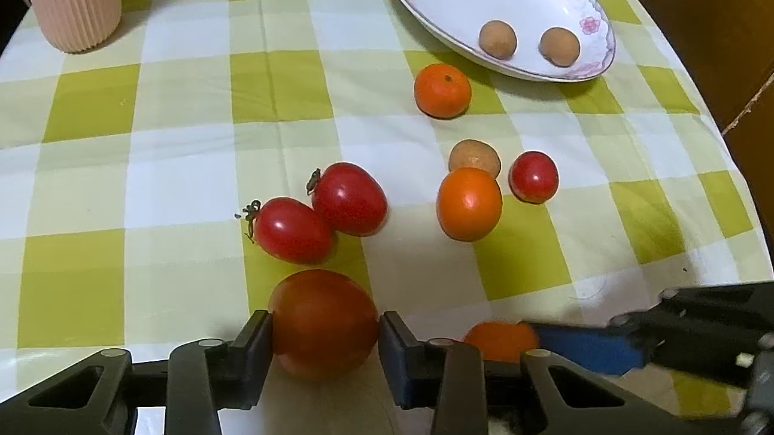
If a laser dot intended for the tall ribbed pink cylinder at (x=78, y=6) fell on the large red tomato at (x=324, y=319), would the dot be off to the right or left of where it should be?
right
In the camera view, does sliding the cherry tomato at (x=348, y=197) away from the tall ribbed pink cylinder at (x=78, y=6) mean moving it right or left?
right
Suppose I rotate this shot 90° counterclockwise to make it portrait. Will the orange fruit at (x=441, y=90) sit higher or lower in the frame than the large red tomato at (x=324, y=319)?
higher
